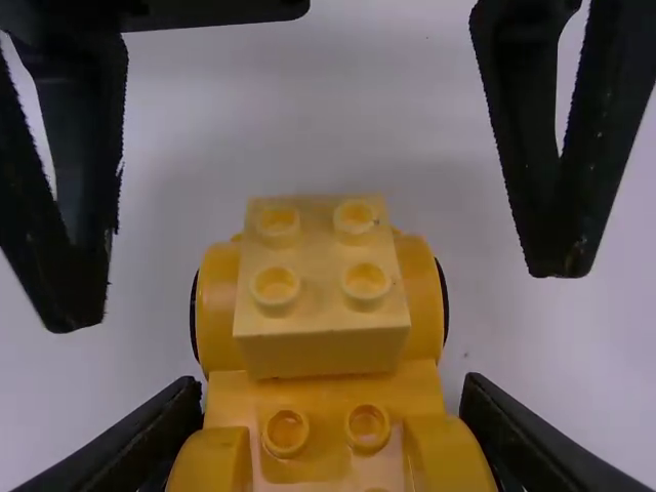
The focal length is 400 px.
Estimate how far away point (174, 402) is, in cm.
8.0
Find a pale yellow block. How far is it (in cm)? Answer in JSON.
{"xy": [319, 292], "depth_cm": 7.6}
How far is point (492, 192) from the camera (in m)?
0.153
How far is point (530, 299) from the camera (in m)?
0.124
